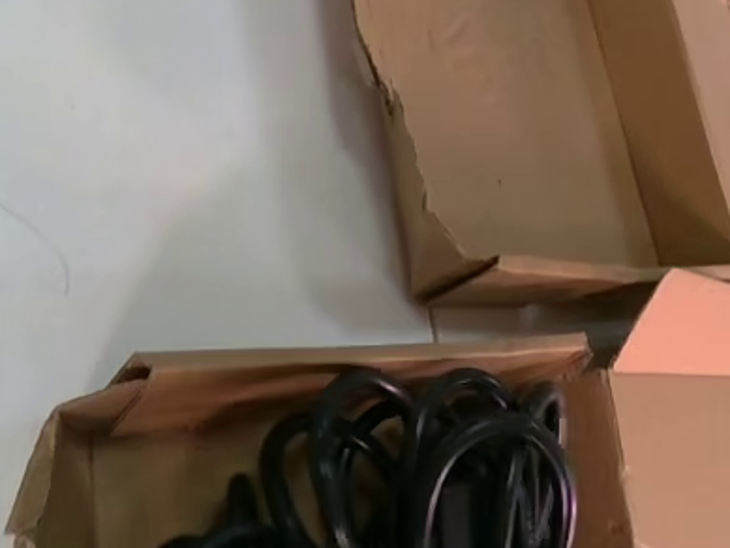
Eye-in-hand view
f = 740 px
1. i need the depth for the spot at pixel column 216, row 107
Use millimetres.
It's 296 mm away.
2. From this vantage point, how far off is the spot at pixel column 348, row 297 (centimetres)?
The spot at pixel column 348, row 297 sits about 29.6 cm away.
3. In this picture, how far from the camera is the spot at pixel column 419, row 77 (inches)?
13.7 in from the camera.
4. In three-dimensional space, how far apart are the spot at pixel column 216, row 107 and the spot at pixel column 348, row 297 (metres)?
Looks like 0.090 m.
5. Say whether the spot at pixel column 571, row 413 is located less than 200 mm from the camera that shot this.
no
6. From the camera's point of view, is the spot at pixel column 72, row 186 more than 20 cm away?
yes
